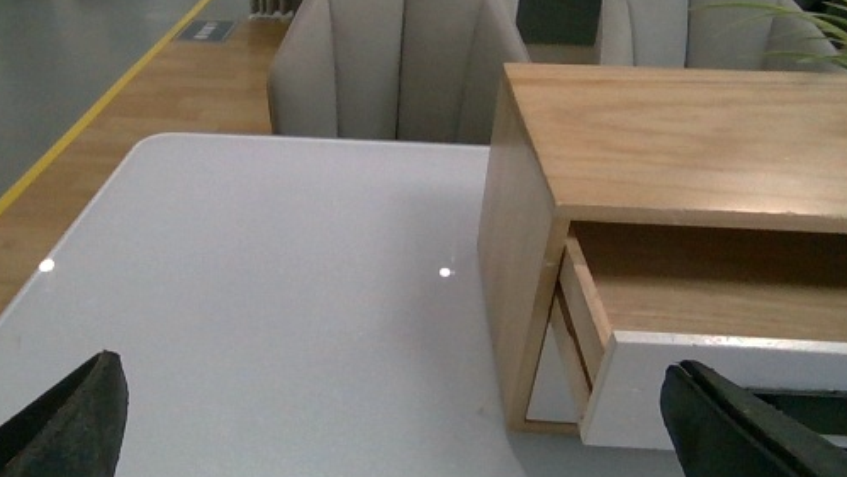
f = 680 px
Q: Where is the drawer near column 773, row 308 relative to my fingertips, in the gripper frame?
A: Right 10.8 inches, down 7.2 inches, forward 10.6 inches
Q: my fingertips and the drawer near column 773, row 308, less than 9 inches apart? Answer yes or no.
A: No
